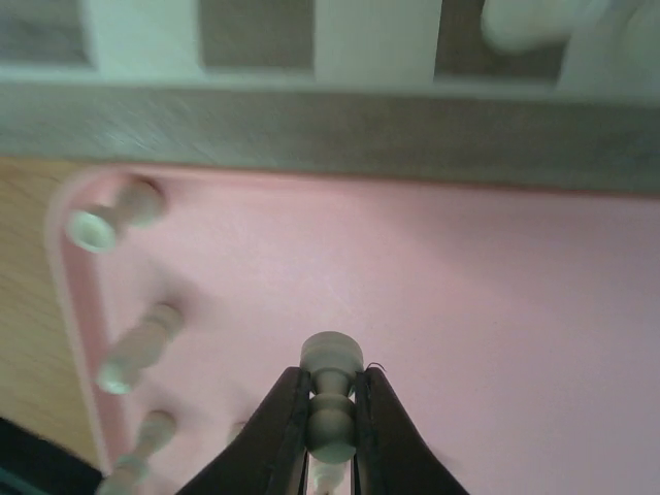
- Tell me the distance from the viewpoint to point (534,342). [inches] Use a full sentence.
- From the viewpoint of this photo, point (534,342) is 5.9 in away.
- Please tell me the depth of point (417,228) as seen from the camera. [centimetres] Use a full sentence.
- Point (417,228) appears at a camera distance of 13.9 cm.
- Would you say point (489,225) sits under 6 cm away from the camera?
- No.
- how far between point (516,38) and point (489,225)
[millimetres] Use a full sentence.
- Between point (516,38) and point (489,225), the distance is 59 mm.
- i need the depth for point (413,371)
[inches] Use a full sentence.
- The z-distance from the camera to point (413,371) is 6.4 in.
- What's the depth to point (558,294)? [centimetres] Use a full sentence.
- From where the picture was taken, point (558,294) is about 14.2 cm away.
